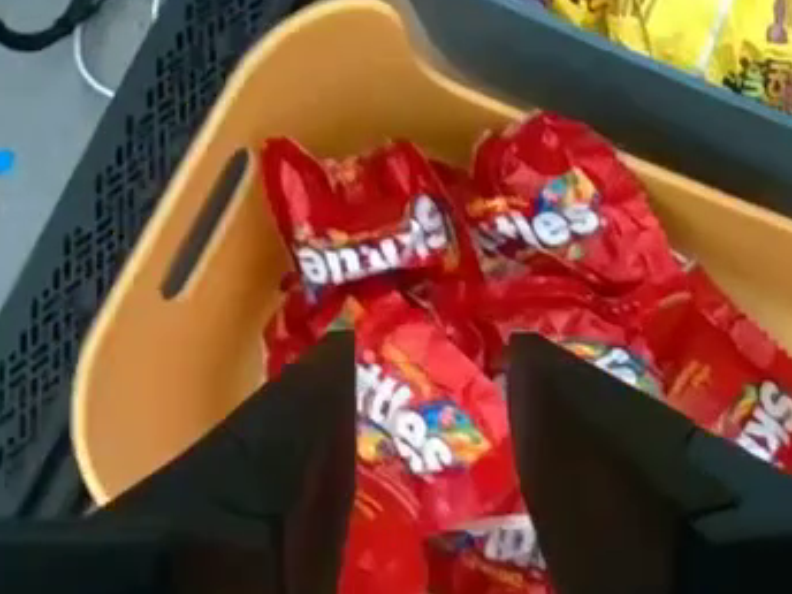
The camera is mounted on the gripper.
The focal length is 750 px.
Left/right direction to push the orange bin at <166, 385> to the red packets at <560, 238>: right.
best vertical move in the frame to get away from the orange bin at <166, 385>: up
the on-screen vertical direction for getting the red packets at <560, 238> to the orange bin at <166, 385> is down
